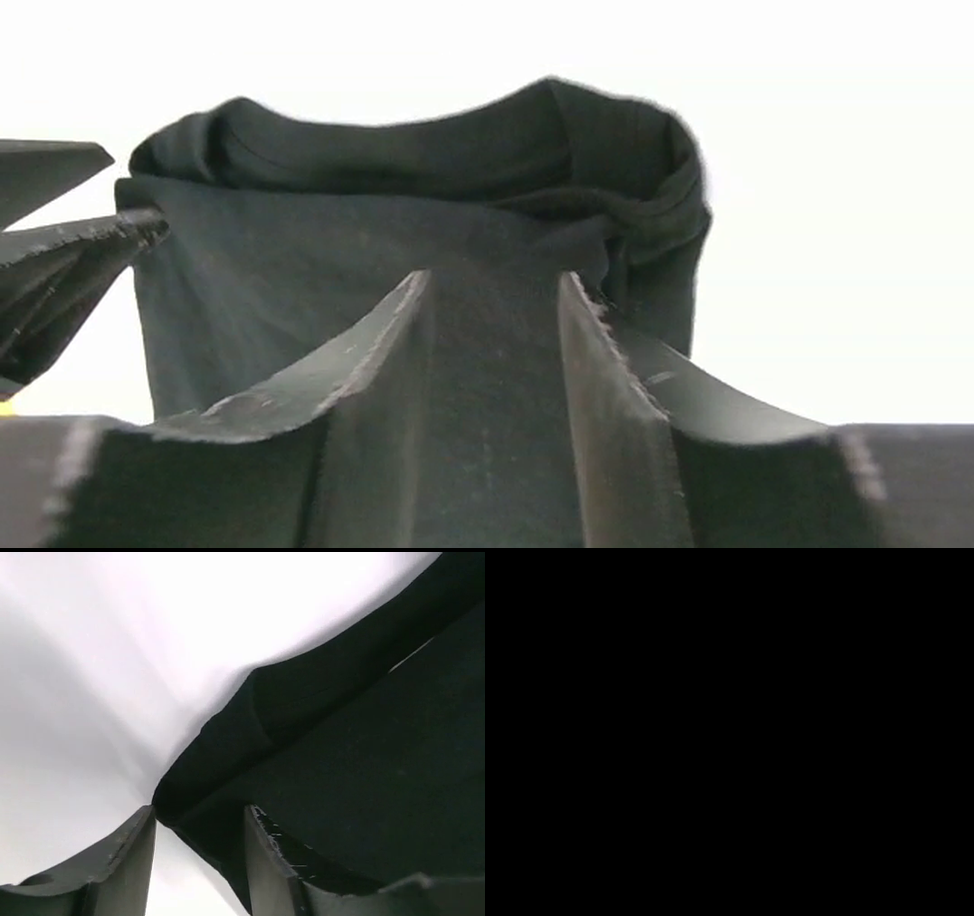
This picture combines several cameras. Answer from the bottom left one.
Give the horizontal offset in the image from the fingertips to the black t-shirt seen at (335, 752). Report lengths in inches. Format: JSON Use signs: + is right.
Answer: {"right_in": 2.3}
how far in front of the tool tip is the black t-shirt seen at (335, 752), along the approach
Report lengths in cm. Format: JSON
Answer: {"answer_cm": 1.9}
